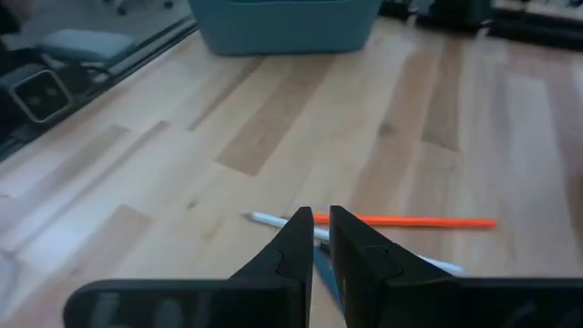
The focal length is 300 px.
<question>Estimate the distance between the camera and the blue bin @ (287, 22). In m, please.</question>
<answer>0.374</answer>
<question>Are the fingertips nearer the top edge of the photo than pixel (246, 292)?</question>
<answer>yes</answer>
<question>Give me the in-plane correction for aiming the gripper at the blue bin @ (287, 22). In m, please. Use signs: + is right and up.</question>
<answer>-0.018, 0.095</answer>
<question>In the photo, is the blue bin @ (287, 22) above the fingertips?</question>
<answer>yes</answer>
